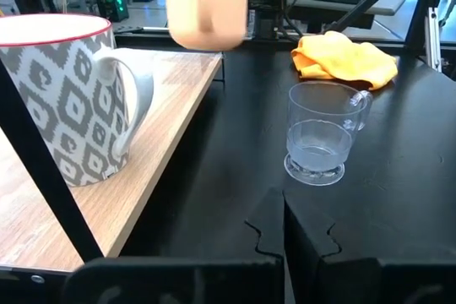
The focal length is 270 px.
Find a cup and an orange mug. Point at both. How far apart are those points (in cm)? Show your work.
Cup: at (328, 106), depth ≈ 28.3 cm
Orange mug: at (207, 21), depth ≈ 25.9 cm
Gap in the image plane ≈ 14.4 cm
Depth gap = 28.3 - 25.9 = 2.4 cm
Straight-line distance = sqrt(gap in the image plane^2 + depth gap^2) = sqrt(14.4^2 + 2.4^2) = 14.6 cm
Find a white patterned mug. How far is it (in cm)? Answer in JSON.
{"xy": [61, 57], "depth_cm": 14.8}
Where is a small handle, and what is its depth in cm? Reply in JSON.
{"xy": [128, 56], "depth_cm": 17.0}
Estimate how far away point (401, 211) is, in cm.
25.4
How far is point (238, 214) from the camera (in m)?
0.244
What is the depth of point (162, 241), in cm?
21.9
